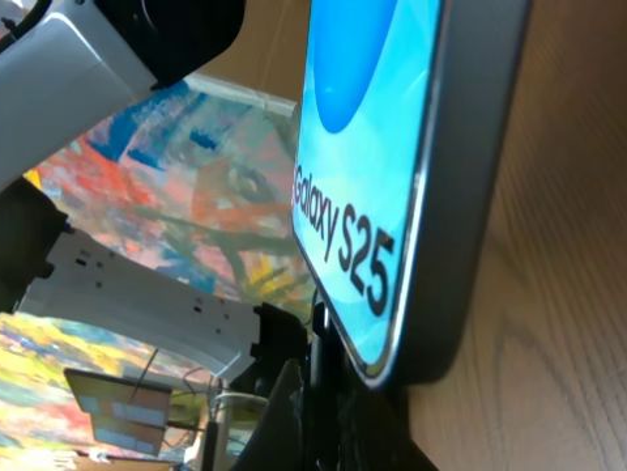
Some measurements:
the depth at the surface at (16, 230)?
30.6 centimeters
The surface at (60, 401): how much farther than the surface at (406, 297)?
231.1 centimeters
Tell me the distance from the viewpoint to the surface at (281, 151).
97.0 centimeters
